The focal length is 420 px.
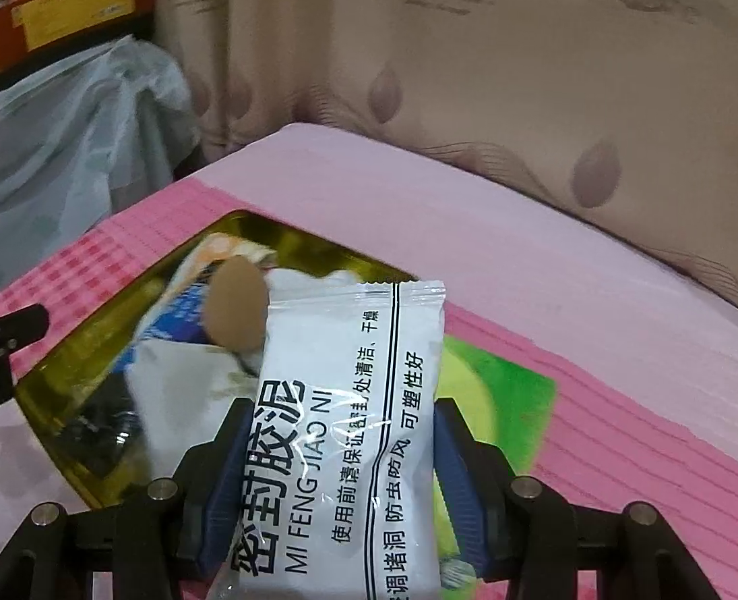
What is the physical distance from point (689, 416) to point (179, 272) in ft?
1.36

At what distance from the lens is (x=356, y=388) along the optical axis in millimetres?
116

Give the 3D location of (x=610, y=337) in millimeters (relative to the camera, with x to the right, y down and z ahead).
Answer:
(209, 32, 315)

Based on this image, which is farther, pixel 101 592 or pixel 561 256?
pixel 561 256

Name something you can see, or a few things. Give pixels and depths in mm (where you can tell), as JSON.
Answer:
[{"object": "tissue pack", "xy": [501, 405], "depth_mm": 193}, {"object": "white sealing-putty packet", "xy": [346, 452], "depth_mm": 105}, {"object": "tray", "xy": [77, 405]}]

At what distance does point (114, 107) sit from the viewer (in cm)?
64.4

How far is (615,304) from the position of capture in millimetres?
345

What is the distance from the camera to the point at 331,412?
0.11 m

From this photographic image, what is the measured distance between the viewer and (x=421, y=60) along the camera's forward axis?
446 millimetres

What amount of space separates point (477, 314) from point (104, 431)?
0.28 meters

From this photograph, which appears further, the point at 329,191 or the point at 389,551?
the point at 329,191

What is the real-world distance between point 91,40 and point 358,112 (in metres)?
0.58

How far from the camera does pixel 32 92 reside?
19.72 inches

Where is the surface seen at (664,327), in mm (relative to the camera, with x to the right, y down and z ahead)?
(284, 26, 325)

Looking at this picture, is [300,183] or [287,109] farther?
[287,109]

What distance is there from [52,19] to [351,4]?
575 millimetres

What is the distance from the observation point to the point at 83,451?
16.8 cm

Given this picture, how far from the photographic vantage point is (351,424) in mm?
110
